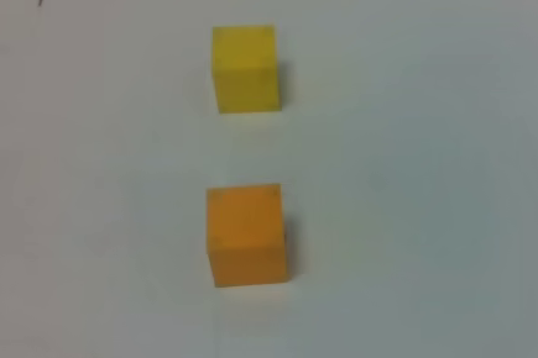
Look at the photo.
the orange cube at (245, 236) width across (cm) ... 4.0
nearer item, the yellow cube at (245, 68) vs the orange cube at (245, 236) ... orange cube
